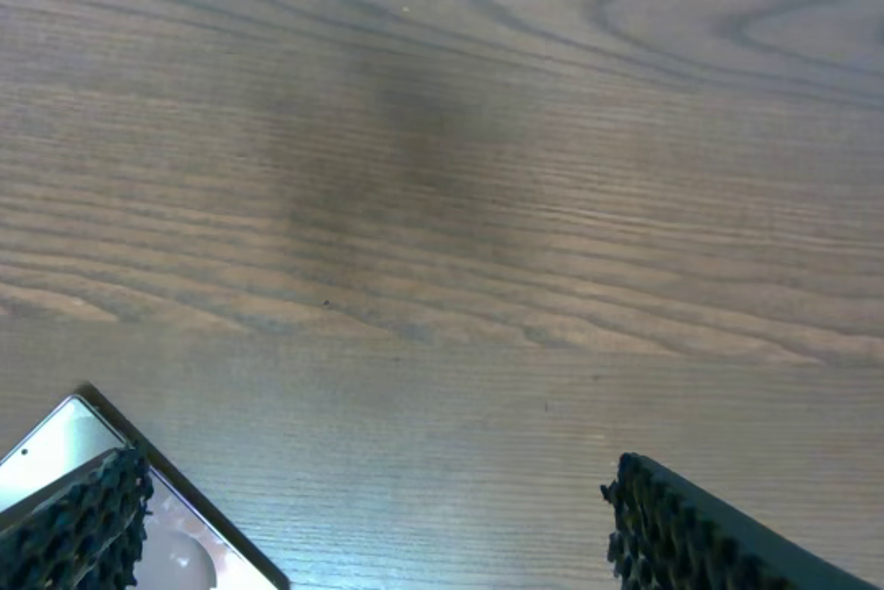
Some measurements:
What offset, measured in the gripper's frame, separates the fingertips from the phone in metres? Leave out the unit. Count right and down and forward as positive.
Answer: (-0.100, 0.173, 0.118)
